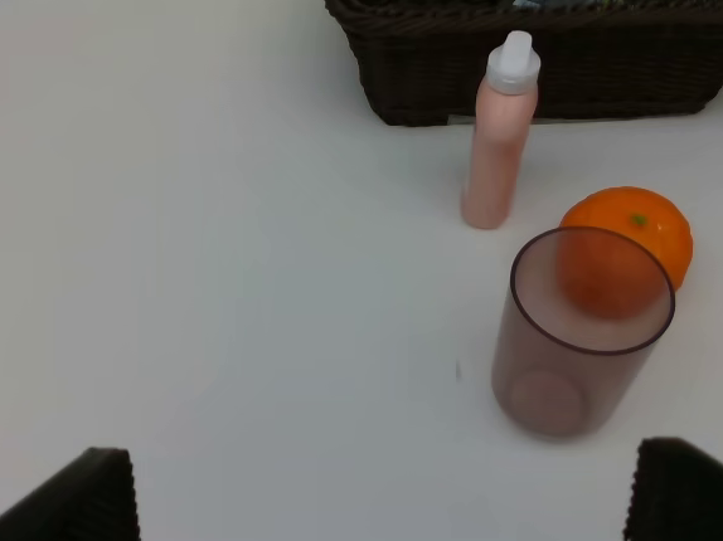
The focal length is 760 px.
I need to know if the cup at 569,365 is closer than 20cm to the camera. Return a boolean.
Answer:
False
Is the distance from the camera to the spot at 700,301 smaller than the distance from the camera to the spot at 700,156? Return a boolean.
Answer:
True
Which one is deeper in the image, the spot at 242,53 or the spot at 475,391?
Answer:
The spot at 242,53.
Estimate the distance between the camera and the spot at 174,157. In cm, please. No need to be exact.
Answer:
52cm.
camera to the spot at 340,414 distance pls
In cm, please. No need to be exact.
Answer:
41cm.
